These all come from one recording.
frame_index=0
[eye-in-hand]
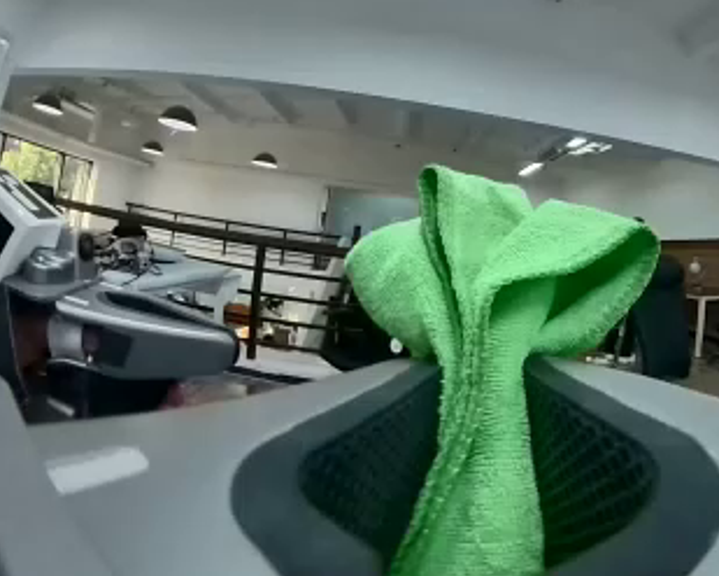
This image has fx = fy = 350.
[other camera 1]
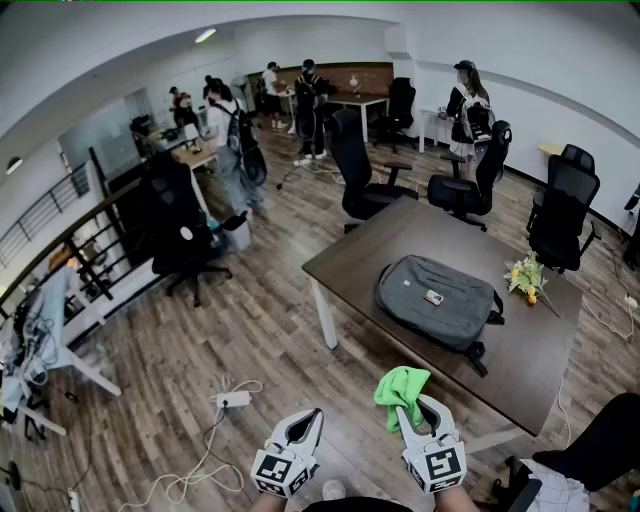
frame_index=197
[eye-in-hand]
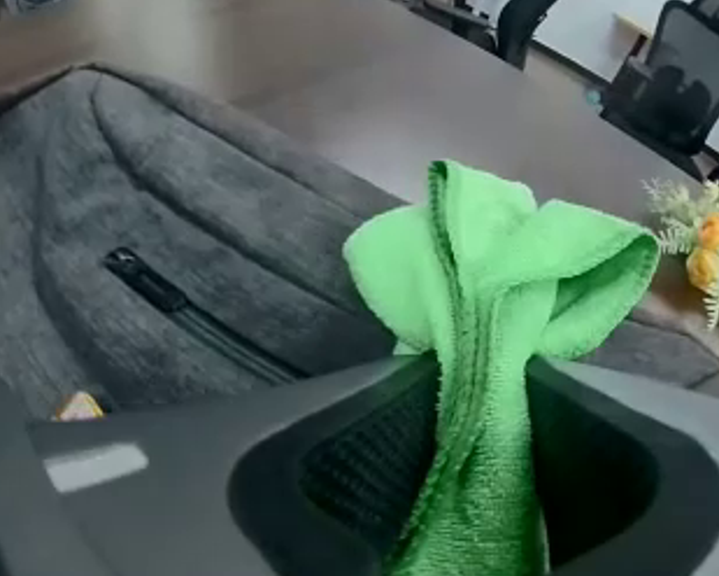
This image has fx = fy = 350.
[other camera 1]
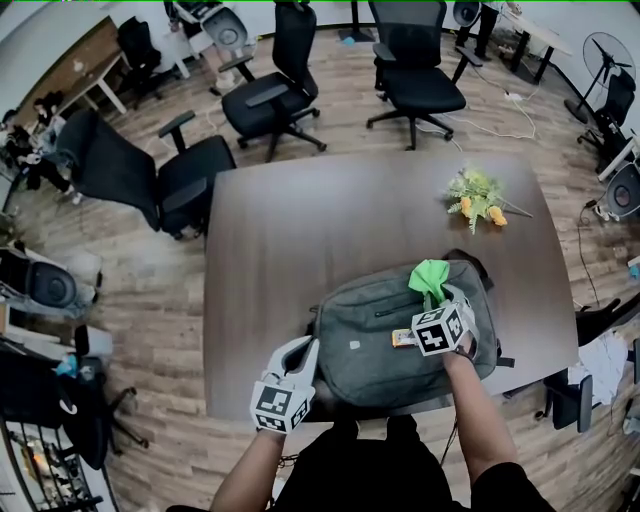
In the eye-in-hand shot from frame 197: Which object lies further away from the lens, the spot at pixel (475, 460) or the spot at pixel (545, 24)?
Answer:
spot at pixel (545, 24)
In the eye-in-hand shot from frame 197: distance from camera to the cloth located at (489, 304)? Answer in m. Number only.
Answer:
0.1
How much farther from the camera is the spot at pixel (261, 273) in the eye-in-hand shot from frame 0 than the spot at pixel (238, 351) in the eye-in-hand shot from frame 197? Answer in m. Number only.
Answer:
2.5
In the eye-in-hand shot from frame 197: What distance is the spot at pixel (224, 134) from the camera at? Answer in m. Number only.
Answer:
0.2
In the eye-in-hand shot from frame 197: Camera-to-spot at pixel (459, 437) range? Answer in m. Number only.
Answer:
0.1
